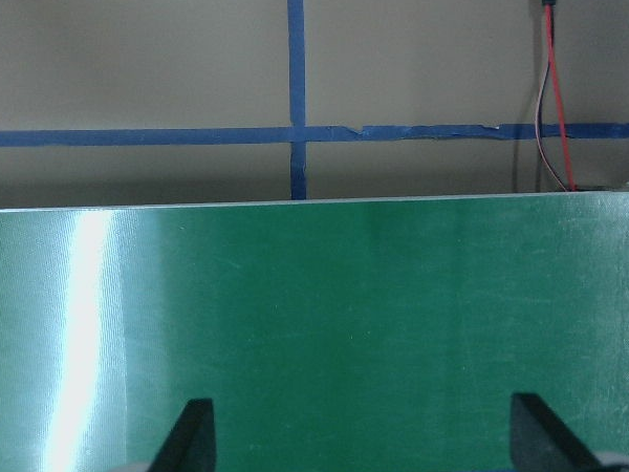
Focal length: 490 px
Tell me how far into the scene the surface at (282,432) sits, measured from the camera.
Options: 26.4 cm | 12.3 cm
26.4 cm
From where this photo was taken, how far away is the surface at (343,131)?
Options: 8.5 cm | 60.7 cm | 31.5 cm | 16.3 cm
31.5 cm
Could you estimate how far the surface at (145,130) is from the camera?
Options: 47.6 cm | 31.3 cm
31.3 cm
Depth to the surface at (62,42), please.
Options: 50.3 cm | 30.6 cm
30.6 cm
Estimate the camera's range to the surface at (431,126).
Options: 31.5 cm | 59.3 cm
31.5 cm
